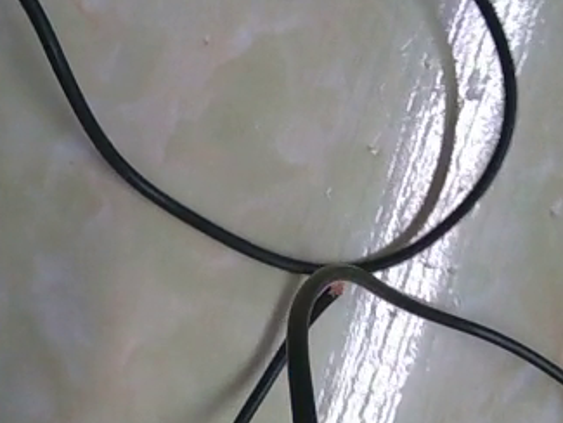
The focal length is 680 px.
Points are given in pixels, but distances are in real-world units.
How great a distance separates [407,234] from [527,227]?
1.31 inches

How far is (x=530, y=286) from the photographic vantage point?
0.18 metres

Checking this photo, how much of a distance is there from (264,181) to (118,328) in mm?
48

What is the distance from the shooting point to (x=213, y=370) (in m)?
0.16

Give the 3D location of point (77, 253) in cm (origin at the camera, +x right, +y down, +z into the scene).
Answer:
(-4.5, 1.0, 15.2)

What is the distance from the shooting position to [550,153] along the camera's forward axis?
0.17m

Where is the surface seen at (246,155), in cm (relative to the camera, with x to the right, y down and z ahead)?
(-0.8, -1.3, 15.9)

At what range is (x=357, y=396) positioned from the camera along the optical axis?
16.9 centimetres

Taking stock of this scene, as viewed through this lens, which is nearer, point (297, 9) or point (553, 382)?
point (297, 9)

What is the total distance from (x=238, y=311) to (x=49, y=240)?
0.148 ft

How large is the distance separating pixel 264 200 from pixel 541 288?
0.08 m

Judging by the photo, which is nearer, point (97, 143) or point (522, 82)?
point (97, 143)

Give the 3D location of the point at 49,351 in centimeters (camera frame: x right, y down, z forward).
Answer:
(-5.2, 3.1, 15.3)

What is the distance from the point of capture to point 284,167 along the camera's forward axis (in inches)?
6.33

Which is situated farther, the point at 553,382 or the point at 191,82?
the point at 553,382

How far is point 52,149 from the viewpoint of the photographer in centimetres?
15.0

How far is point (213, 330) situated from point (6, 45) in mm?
76

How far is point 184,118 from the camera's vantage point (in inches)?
6.11

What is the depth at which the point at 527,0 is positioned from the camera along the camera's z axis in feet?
0.56

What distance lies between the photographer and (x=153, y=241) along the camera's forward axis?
0.16m
